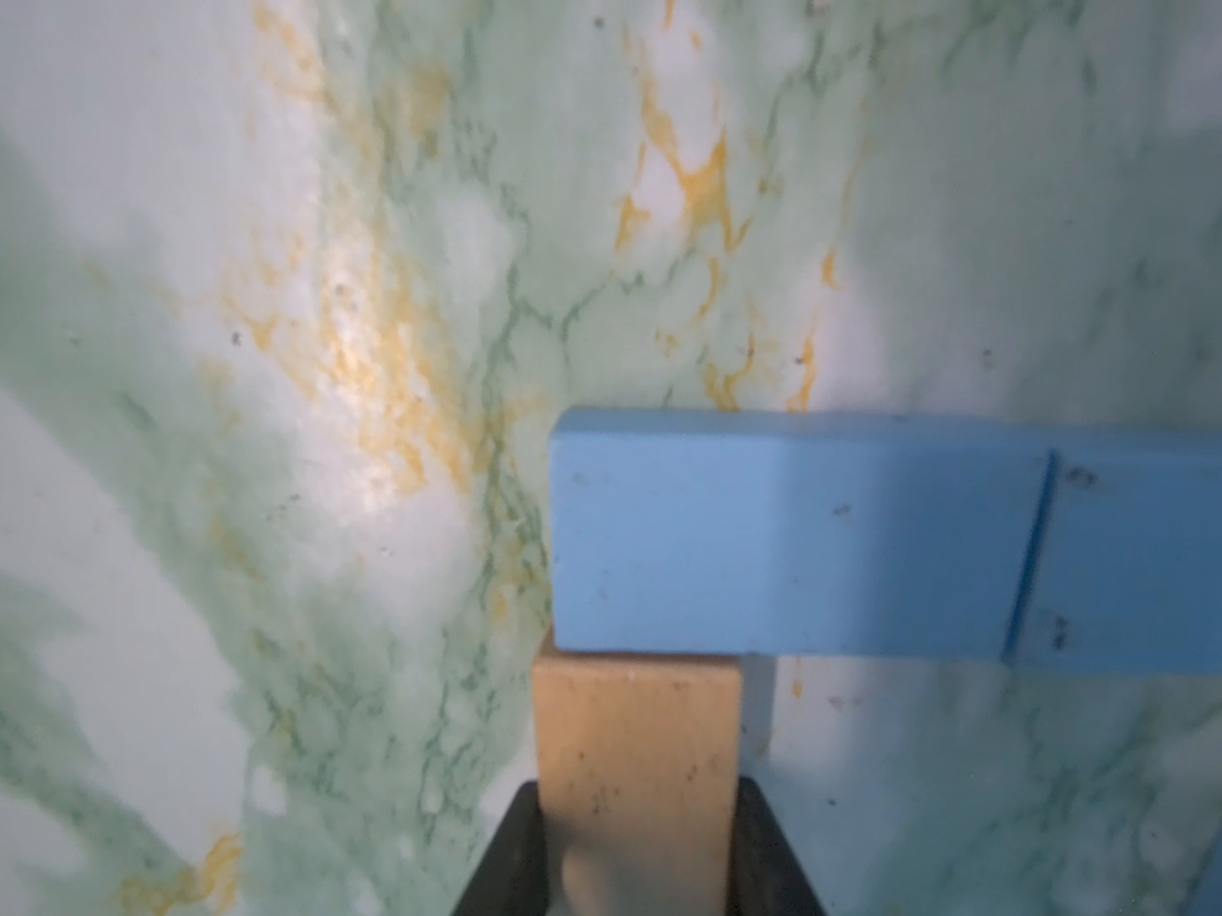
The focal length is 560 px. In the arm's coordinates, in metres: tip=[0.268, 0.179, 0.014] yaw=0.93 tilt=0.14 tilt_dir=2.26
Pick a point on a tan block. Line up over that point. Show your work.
Tan block: pixel (637, 767)
Where the gripper would land: (618, 814)
Gap right in the picture: about 0.003 m
Gap up in the picture: about 0.016 m
Picture right, in the arm's axes = (cos(yaw), sin(yaw)) = (cos(0.93), sin(0.93)) = (0.598, 0.802)
Picture up, in the arm's axes = (-sin(yaw), cos(yaw)) = (-0.802, 0.598)
Move = gap right * picture right + gap up * picture up = 0.003 * (0.598, 0.802) + 0.016 * (-0.802, 0.598) = (-0.011, 0.012) m
Target = tip + move = (0.268, 0.179) + (-0.011, 0.012) = (0.257, 0.191) m
Length of the move = sqrt((-0.011)^2 + 0.012^2) = 0.016 m
Lined up already (within 0.02 m)? 0.016 < 0.02, so yes
